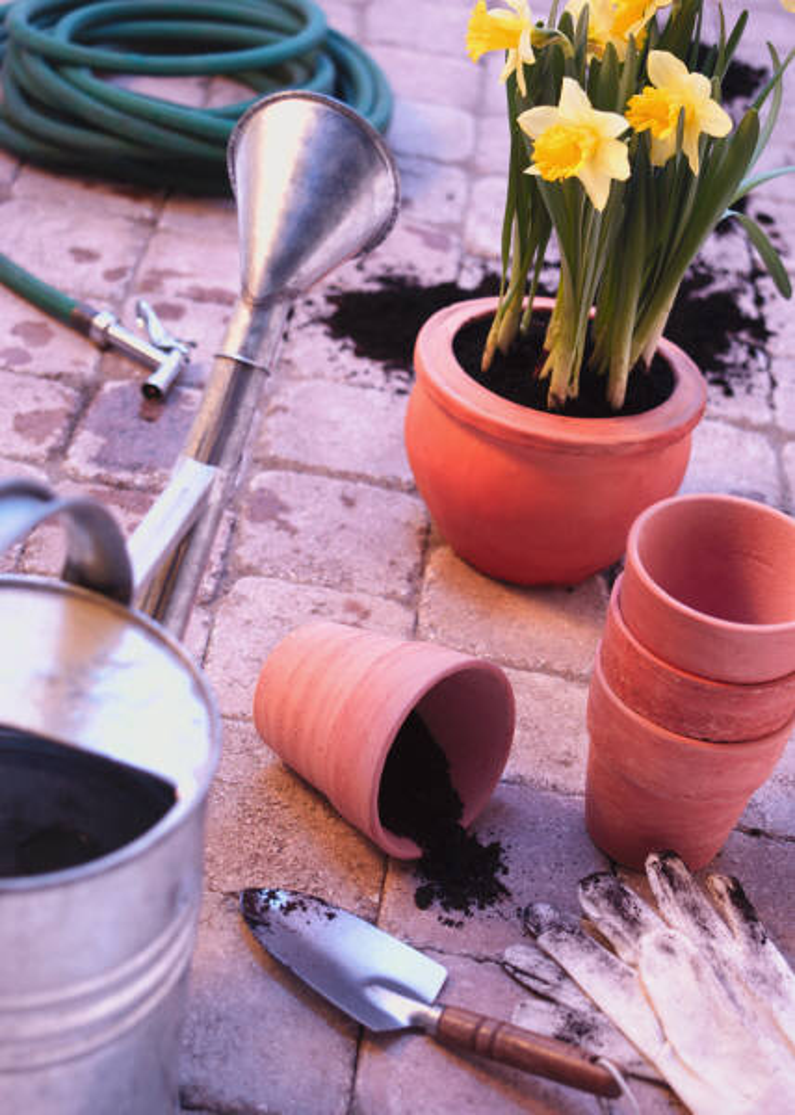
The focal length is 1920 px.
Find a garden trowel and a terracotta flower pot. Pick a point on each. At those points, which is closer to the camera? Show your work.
Garden trowel: pixel (400, 987), depth: about 116.6 cm
Terracotta flower pot: pixel (535, 463), depth: about 141.4 cm
Comparison: 116.6 < 141.4
Closer: garden trowel
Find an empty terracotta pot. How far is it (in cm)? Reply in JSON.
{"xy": [368, 708], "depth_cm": 122.6}
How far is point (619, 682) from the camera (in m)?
1.226
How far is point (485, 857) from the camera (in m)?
1.280
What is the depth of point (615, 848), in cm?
129.3
